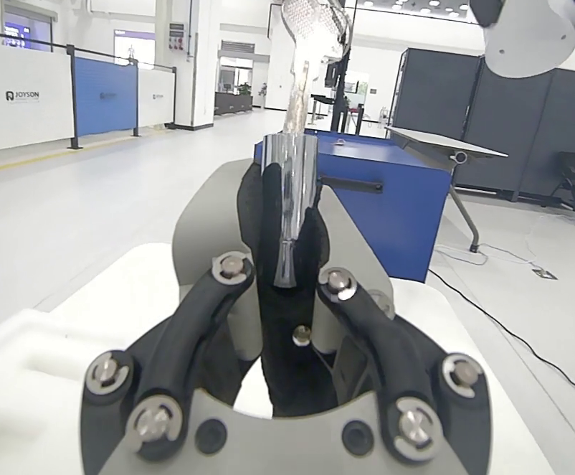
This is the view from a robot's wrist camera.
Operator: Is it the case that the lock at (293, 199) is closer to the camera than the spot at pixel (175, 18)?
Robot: Yes.
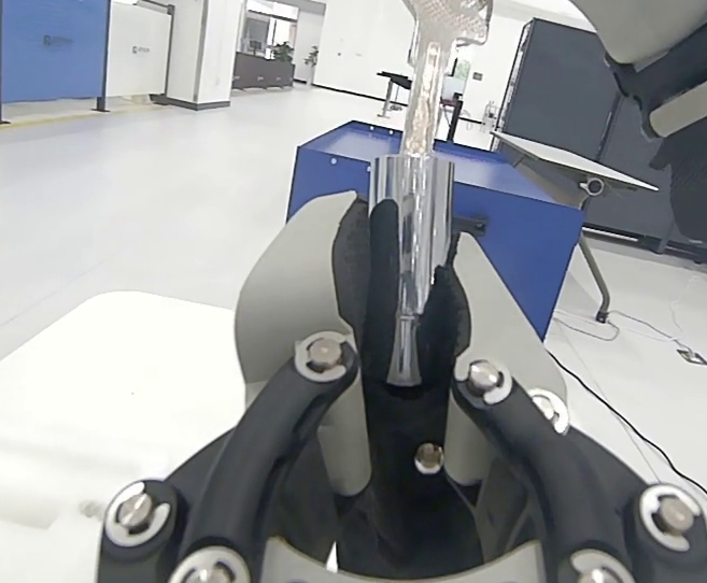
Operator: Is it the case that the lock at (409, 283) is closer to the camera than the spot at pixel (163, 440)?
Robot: Yes.
